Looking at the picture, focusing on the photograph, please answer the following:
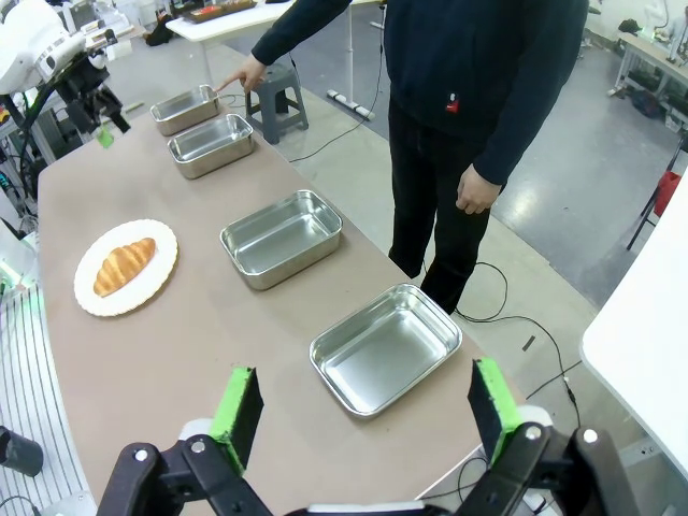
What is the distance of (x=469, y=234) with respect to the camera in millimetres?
1052

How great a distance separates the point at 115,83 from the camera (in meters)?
3.293

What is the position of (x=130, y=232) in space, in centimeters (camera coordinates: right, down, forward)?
(-43.0, -6.6, 69.6)

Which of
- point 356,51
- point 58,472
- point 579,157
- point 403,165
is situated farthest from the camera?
point 356,51

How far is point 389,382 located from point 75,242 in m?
0.707

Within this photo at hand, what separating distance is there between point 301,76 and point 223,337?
9.889 feet

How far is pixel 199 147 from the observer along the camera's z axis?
0.868m

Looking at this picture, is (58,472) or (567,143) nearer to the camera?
(58,472)

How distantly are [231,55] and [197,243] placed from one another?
353.2 cm

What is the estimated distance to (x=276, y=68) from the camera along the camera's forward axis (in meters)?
2.237

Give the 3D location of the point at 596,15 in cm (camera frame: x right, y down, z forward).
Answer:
(333.8, -332.4, 357.7)

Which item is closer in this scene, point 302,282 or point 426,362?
point 426,362

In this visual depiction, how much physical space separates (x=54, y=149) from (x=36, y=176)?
0.713 ft

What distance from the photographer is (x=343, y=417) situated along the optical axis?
48.5 centimetres

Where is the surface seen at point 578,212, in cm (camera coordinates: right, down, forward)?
(136.6, -31.2, 196.7)

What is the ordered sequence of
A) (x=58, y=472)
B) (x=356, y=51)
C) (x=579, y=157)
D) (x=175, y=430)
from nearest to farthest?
(x=175, y=430) → (x=58, y=472) → (x=579, y=157) → (x=356, y=51)

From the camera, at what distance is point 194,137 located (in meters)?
0.843

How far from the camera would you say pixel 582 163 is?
2250 millimetres

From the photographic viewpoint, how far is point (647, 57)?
2343 millimetres

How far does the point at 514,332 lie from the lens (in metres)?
1.518

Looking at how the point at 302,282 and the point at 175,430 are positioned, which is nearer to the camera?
the point at 175,430

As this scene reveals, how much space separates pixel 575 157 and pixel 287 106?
2.029 m

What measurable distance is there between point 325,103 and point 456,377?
2612 millimetres
